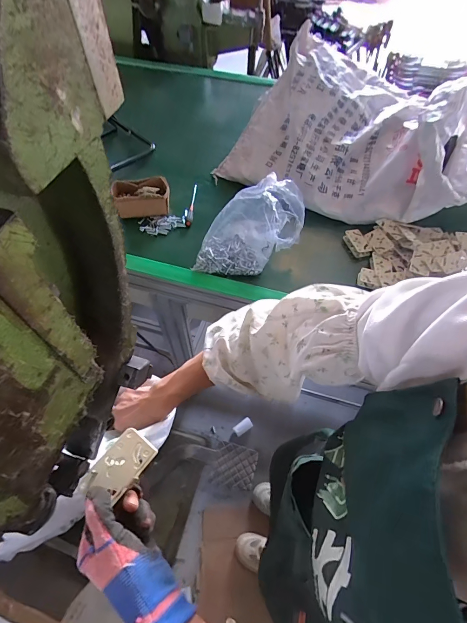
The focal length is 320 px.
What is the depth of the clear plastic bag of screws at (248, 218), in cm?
73.1
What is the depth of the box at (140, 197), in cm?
88.3
